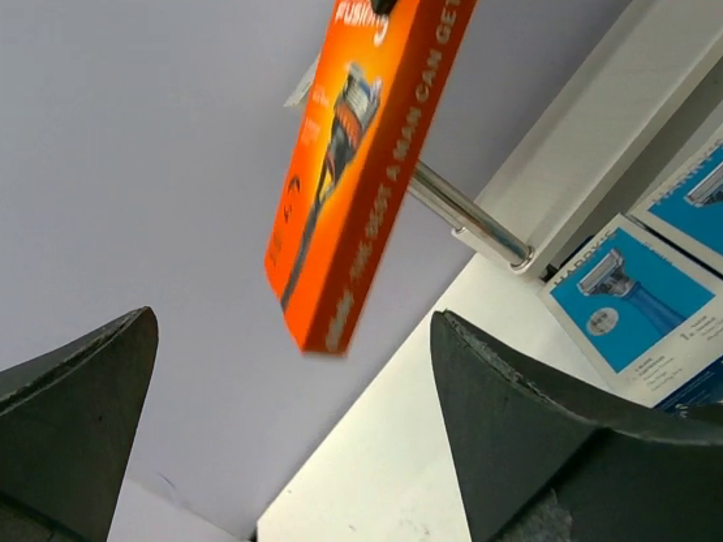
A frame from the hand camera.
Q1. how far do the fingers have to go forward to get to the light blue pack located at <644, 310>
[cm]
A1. 15.0 cm

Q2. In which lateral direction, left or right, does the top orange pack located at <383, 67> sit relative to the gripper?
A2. right

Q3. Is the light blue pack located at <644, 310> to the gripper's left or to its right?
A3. right

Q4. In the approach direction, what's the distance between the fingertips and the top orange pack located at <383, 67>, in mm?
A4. 106 mm

